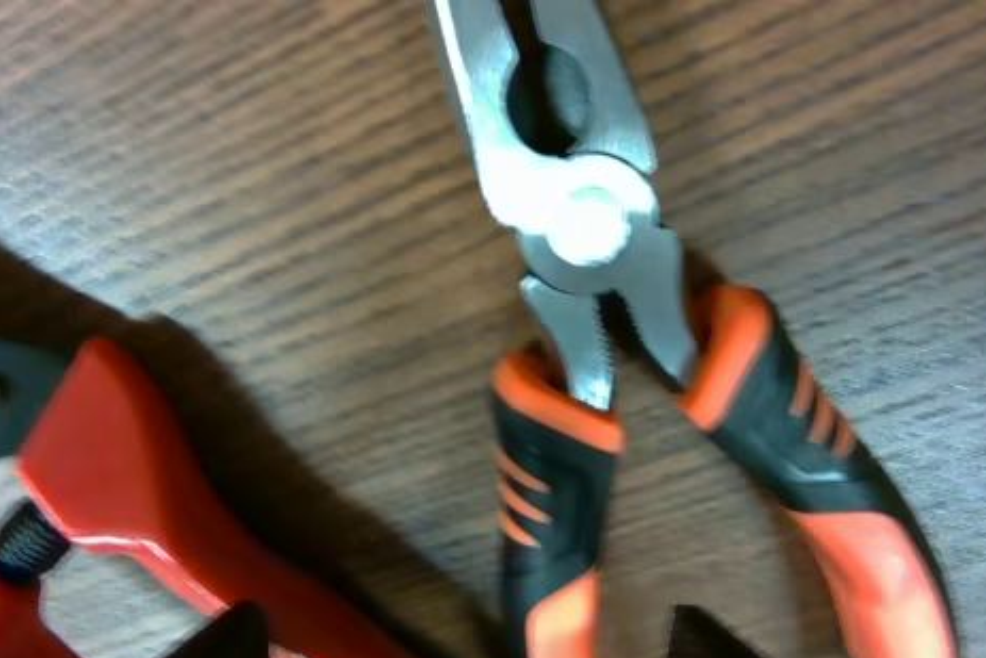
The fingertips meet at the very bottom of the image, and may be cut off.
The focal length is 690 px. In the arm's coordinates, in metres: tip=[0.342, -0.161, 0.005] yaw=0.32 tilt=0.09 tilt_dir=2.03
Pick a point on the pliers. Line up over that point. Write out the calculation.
Pliers: at (550, 512)
Where the gripper would land: (467, 557)
Offset right in the picture ≈ 0.011 m
Offset up in the picture ≈ 0.018 m
Picture right, in the arm's axes = (cos(yaw), sin(yaw)) = (cos(0.32), sin(0.32)) = (0.949, 0.315)
Picture up, in the arm's axes = (-sin(yaw), cos(yaw)) = (-0.315, 0.949)
Move = offset right × picture right + offset up × picture up = 0.011 × (0.949, 0.315) + 0.018 × (-0.315, 0.949) = (0.005, 0.021) m
New position = tip + move = (0.342, -0.161) + (0.005, 0.021) = (0.347, -0.140) m
Length of the move = √(0.005² + 0.021²) = 0.022 m
Already lined up (within 0.02 m)? 0.022 ≥ 0.02, so no
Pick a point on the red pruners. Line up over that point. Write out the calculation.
Red pruners: at (69, 469)
Where the gripper would land: (467, 557)
Offset right in the picture ≈ -0.057 m
Offset up in the picture ≈ 0.020 m
Picture right, in the arm's axes = (cos(yaw), sin(yaw)) = (cos(0.32), sin(0.32)) = (0.949, 0.315)
Picture up, in the arm's axes = (-sin(yaw), cos(yaw)) = (-0.315, 0.949)
Move = offset right × picture right + offset up × picture up = -0.057 × (0.949, 0.315) + 0.020 × (-0.315, 0.949) = (-0.060, 0.001) m
New position = tip + move = (0.342, -0.161) + (-0.060, 0.001) = (0.282, -0.160) m
Length of the move = √((-0.060)² + 0.001²) = 0.060 m
Already lined up (within 0.02 m)? 0.060 ≥ 0.02, so no
